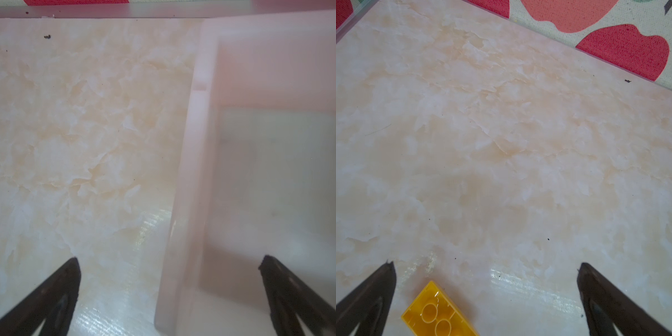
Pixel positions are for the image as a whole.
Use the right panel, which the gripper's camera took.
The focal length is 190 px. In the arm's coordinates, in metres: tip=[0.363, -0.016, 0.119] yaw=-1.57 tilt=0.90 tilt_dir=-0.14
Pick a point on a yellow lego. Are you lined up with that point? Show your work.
Yellow lego: pixel (437, 314)
Where the gripper would land if lowered straight down: (466, 265)
Gap right in the picture ≈ -0.024 m
Gap up in the picture ≈ -0.033 m
Picture right, in the arm's axes = (cos(yaw), sin(yaw)) = (cos(-1.57), sin(-1.57)) = (0.001, -1.000)
Picture up, in the arm's axes = (-sin(yaw), cos(yaw)) = (1.000, 0.001)
Move = gap right * picture right + gap up * picture up = -0.024 * (0.001, -1.000) + (-0.033) * (1.000, 0.001) = (-0.033, 0.024) m
New position = tip + move = (0.363, -0.016) + (-0.033, 0.024) = (0.330, 0.008) m
Length of the move = sqrt((-0.033)^2 + 0.024^2) = 0.041 m
Lined up (within 0.02 m)? 0.041 >= 0.02, so no
